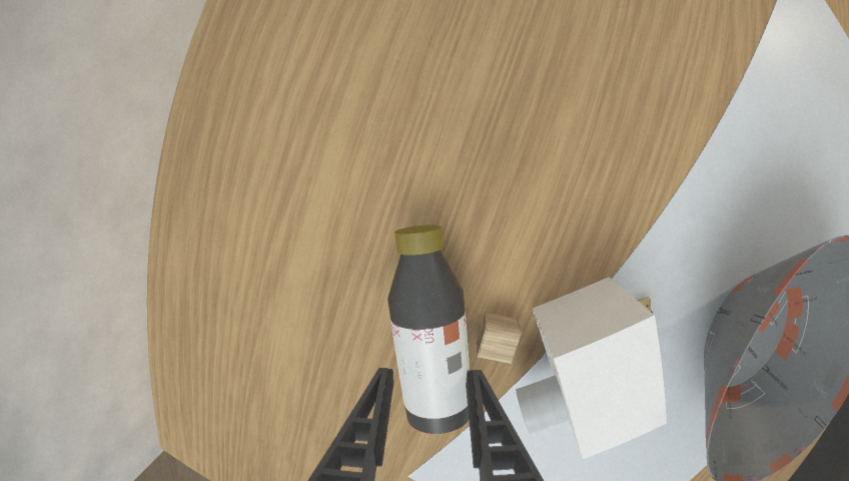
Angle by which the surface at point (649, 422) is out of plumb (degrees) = 90
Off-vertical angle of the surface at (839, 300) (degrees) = 29
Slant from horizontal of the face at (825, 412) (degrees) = 64
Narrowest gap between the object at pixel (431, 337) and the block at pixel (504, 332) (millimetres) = 6
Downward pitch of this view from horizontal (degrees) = 77
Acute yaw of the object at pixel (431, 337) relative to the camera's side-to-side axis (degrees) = 84
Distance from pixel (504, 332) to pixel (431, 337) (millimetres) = 54
